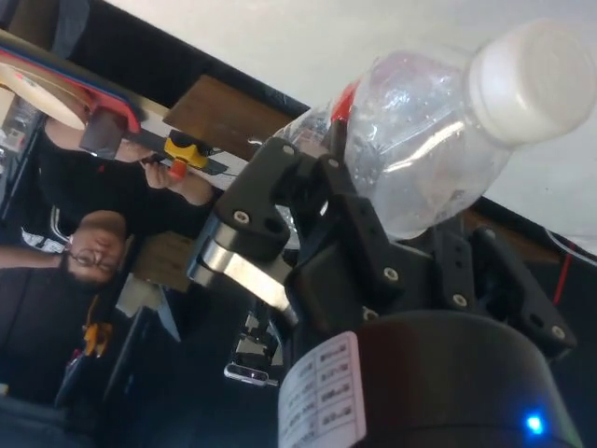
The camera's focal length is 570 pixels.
Q1. please estimate depth for pixel (564, 289)
Measure in centimeters. Answer in a sentence.
A1. Measured from the camera, pixel (564, 289) is 116 centimeters away.

Q2. From pixel (128, 325), how far is pixel (198, 111)? Measure in centimeters. Answer in a sentence.
A2. Pixel (128, 325) and pixel (198, 111) are 312 centimeters apart.

Q3. Tell me the depth offset from pixel (92, 219) to pixel (128, 325). Measure in centimeters. Answer in a sentence.
A3. Along the depth axis, pixel (128, 325) lies beyond pixel (92, 219) by 195 centimeters.

Q4. Tell me the distance between the camera and pixel (243, 119). Measure in centimeters. Answer in a sentence.
A4. The camera is separated from pixel (243, 119) by 100 centimeters.

Q5. what depth is pixel (19, 238) at
Measure in centimeters. Answer in a sentence.
A5. The range from the camera to pixel (19, 238) is 223 centimeters.

